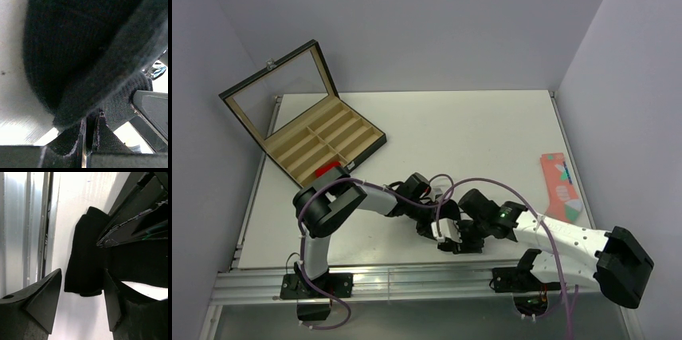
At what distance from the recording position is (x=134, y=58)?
92 millimetres

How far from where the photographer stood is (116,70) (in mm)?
98

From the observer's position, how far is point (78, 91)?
0.11 meters

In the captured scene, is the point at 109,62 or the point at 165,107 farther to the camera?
the point at 165,107

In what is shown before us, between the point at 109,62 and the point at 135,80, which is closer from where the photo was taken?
the point at 109,62

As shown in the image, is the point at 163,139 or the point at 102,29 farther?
the point at 163,139

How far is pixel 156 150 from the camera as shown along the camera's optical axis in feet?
0.58

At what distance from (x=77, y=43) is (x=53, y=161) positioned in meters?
0.07

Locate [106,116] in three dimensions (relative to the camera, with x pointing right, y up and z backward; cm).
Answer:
(1.9, -2.8, -15.1)

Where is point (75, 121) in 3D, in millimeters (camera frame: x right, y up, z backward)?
(-5, -24, -116)

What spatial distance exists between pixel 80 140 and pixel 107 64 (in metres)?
0.04

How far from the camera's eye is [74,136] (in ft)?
0.29

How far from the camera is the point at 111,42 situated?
0.10m

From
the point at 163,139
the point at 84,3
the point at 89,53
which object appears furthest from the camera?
the point at 163,139

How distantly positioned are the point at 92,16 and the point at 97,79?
0.03 metres

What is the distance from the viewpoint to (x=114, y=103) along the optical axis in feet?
0.49

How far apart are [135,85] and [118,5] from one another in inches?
3.12

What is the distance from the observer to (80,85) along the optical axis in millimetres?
111

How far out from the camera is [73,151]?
69mm

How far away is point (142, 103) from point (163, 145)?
68 mm

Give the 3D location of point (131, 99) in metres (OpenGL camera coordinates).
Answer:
(0.041, -0.013, -0.154)

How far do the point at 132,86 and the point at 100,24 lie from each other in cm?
7.3

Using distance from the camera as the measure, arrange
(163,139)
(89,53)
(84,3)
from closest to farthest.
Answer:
(84,3) < (89,53) < (163,139)
